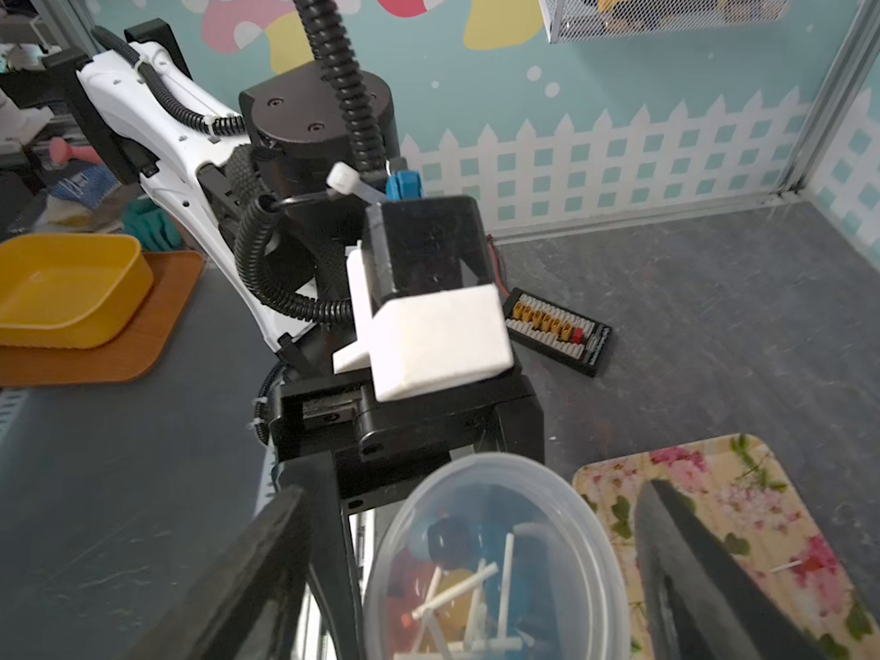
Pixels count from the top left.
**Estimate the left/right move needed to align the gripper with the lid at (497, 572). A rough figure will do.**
Right 6 millimetres.

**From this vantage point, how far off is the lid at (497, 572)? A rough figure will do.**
103 millimetres.

